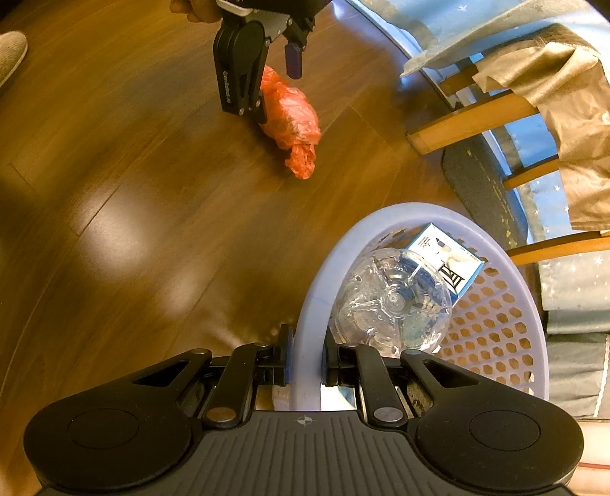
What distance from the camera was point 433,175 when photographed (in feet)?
1.699

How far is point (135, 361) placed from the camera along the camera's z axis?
0.762 ft

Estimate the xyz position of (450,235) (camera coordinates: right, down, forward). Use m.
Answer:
(0.099, -0.020, 0.174)

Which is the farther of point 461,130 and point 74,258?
point 461,130

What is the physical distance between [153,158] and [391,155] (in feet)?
1.240

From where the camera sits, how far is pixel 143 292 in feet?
0.806

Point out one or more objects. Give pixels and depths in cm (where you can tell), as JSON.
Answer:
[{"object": "small box", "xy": [446, 260], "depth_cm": 14.9}, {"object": "clear bottle", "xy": [389, 301]}]

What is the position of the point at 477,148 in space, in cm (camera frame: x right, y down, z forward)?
(51.5, -34.6, 67.5)

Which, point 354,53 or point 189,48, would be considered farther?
point 354,53

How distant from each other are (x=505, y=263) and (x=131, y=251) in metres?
0.335

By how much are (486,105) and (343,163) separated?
0.267 m

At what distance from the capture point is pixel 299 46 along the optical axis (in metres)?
0.231

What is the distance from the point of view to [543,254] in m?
0.477

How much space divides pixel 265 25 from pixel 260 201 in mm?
196

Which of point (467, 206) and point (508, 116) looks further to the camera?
point (467, 206)

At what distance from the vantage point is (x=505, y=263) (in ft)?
0.605

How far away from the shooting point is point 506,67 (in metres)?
0.222

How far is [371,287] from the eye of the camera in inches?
5.21
